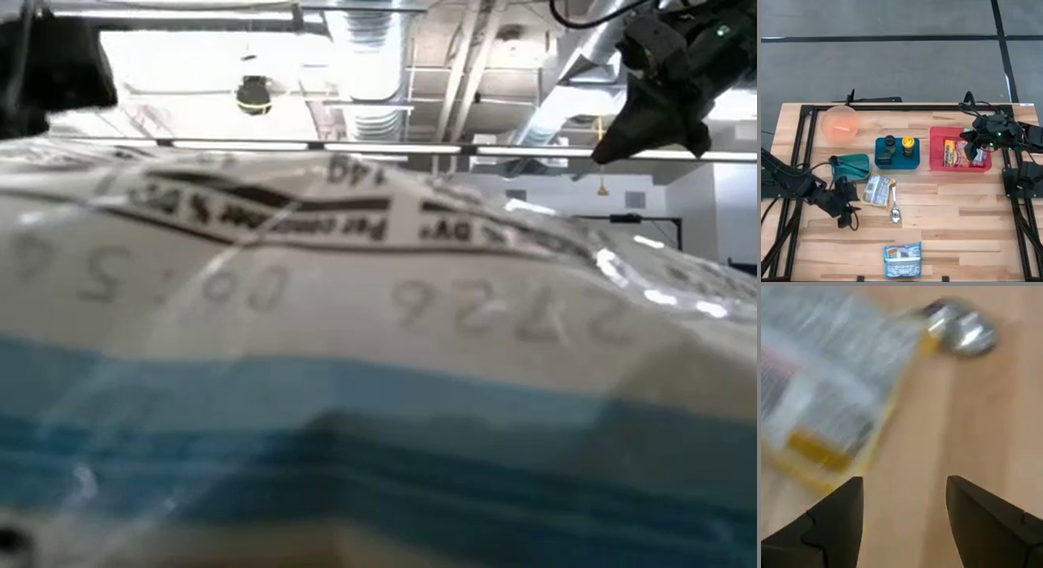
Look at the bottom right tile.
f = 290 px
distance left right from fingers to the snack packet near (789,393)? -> left by 5.5 cm
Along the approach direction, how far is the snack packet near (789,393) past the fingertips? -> 3.8 cm
